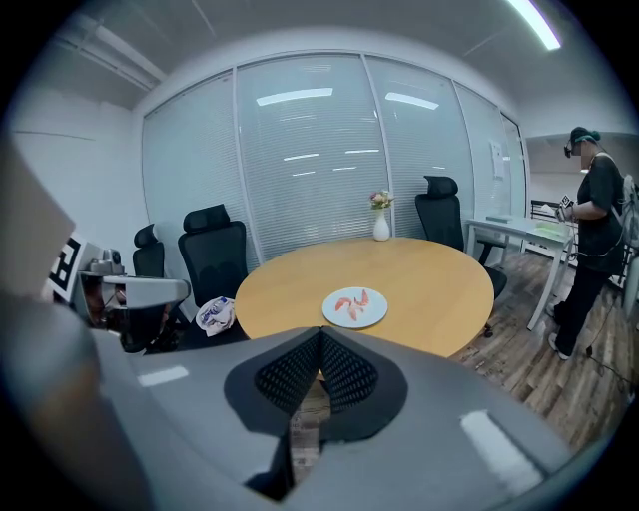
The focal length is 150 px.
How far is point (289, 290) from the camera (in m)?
0.474
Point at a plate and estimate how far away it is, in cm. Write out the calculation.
Location: (351, 307)
Edge pixels: (322, 307), (387, 307)
Apparent span = 387 - 322 = 65 px
Actual span ≈ 15.1 cm
Depth = focal length × actual span / apparent span = 150 × 15.1 / 65 = 34.8 cm
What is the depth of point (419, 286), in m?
0.372
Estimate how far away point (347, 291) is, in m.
0.400
